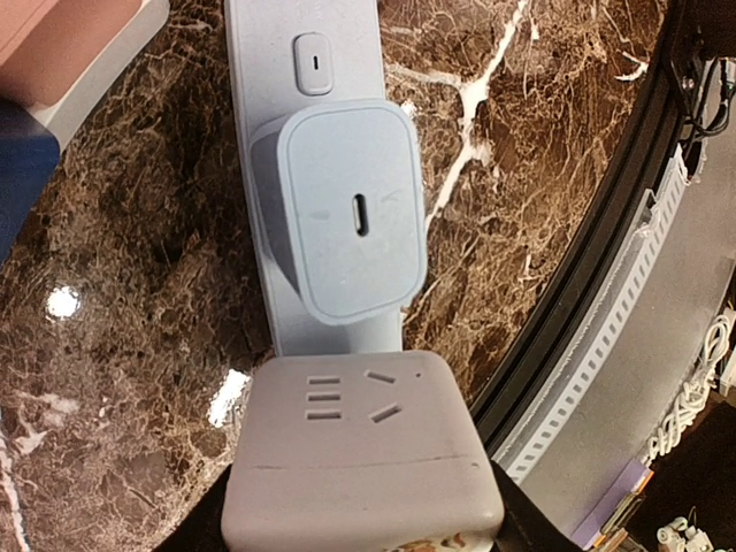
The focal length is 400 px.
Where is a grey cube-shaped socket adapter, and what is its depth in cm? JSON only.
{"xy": [336, 166], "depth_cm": 6.8}
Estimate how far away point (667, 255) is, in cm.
28.4
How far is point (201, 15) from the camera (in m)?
0.103
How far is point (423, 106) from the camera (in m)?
0.147
